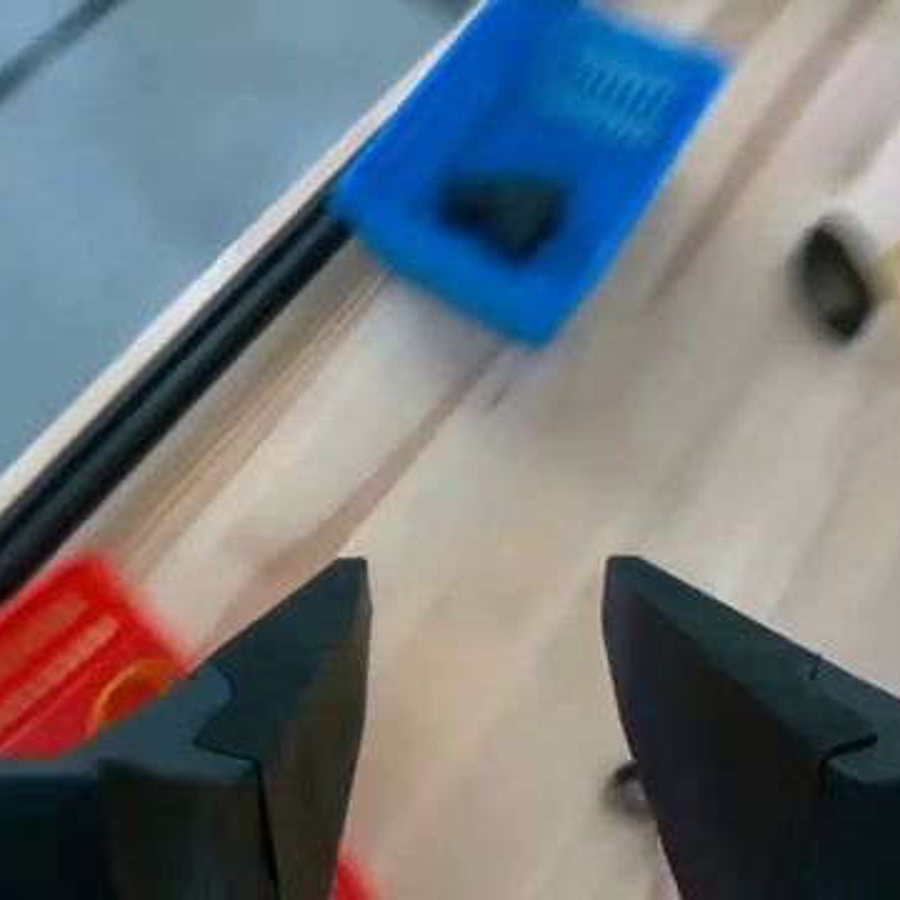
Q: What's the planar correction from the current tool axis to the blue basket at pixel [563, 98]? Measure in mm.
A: 59 millimeters to the right; 86 millimeters up
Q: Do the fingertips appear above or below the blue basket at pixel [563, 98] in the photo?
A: below
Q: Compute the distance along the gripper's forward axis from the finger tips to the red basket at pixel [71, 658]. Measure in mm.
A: 163 millimeters
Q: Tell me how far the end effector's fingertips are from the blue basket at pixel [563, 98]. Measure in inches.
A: 14.2 inches
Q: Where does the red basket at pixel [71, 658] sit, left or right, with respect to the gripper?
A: left
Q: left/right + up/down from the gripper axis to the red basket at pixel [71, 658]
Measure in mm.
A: 144 millimeters to the left; 120 millimeters down
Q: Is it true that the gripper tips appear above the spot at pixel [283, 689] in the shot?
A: yes
